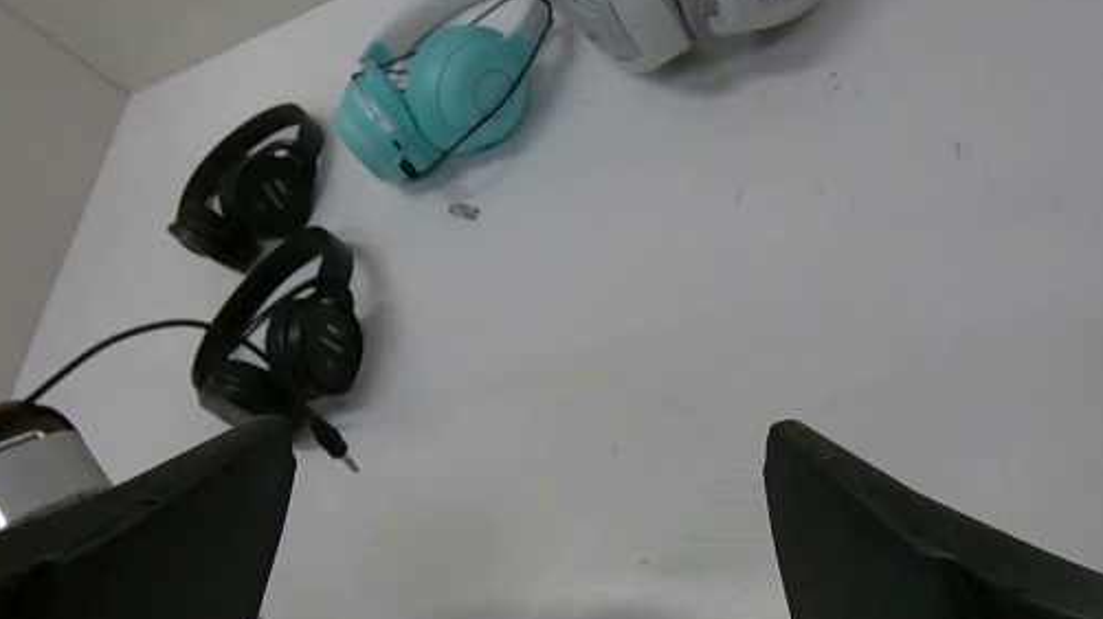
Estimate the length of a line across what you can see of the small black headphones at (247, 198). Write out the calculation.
Physical size: about 14.4 cm
Opposite edges: (195, 250), (318, 128)
Apparent size = sqrt((318 - 195)^2 + (250 - 128)^2) = 173 px
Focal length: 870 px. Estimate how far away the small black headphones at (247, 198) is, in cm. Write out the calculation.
Distance = focal length * physical size / apparent size = 870 * 14.4 / 173 = 72.4 cm
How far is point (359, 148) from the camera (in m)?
0.603
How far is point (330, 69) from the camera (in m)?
0.786
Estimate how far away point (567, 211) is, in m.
0.554
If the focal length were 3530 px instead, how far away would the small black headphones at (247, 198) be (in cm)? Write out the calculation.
Distance = focal length * physical size / apparent size = 3530 * 14.4 / 173 = 293.8 cm
